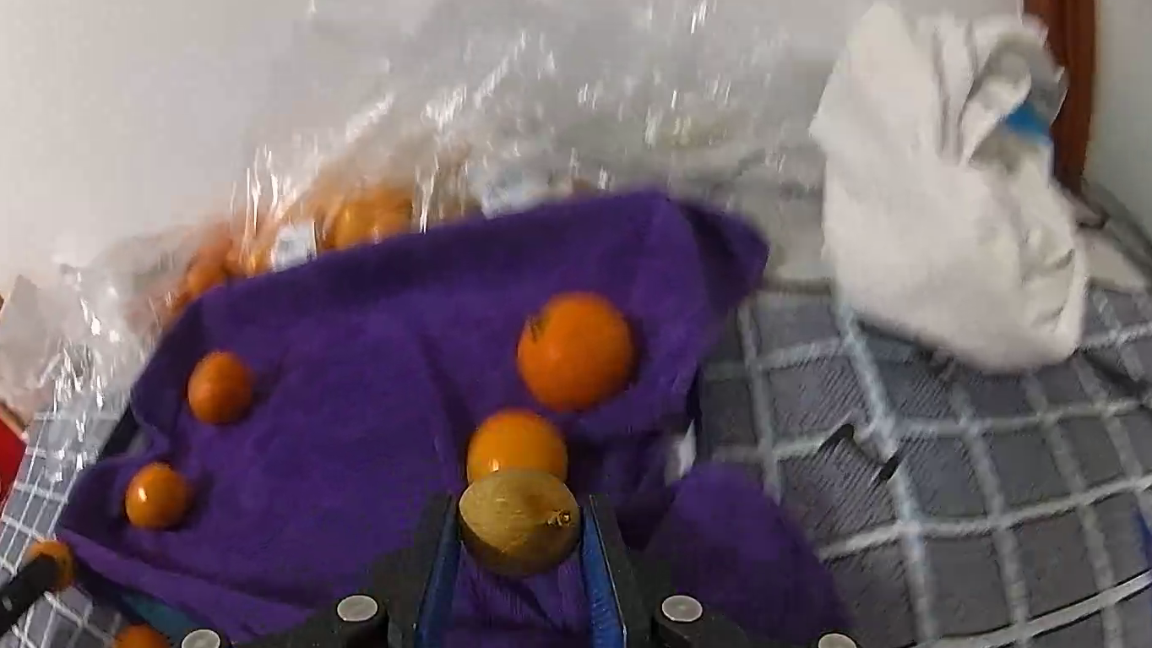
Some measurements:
<question>Compared with the white cloth at (952, 243), is the glossy orange fruit at (576, 350) on the right or the left in the picture?</question>
<answer>left</answer>
<question>Which horizontal direction in the frame leads the dull yellowish-brown round fruit at (519, 518) to the white cloth at (952, 243)?</question>
<answer>right</answer>
<question>In the image, is the dull yellowish-brown round fruit at (519, 518) up or down from the white cloth at (952, 243)?</question>
<answer>down</answer>
